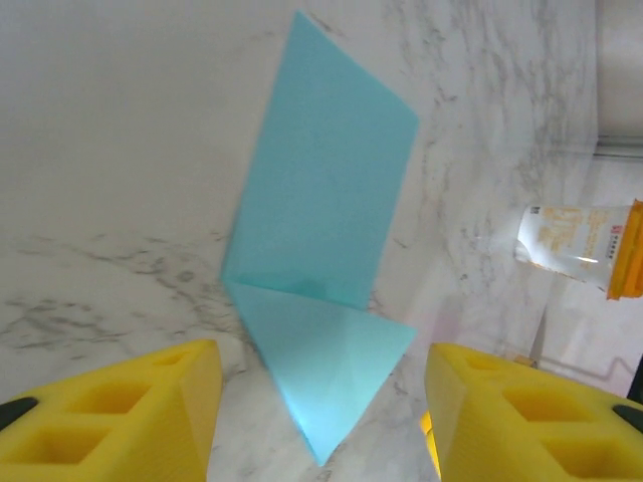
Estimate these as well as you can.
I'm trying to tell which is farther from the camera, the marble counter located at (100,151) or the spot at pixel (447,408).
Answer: I think the marble counter located at (100,151).
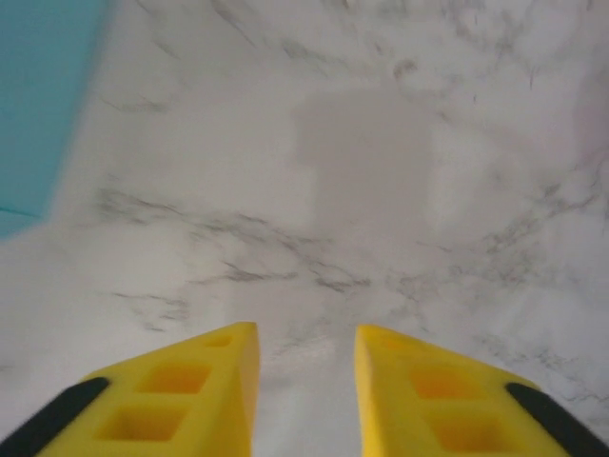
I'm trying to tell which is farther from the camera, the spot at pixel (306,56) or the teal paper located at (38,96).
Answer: I think the spot at pixel (306,56).
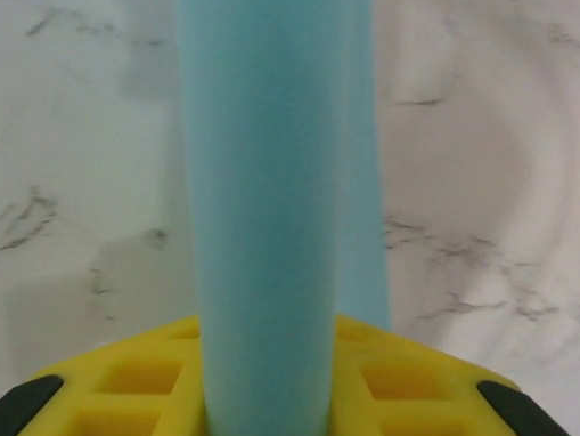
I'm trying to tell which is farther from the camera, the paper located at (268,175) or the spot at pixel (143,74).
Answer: I think the spot at pixel (143,74).
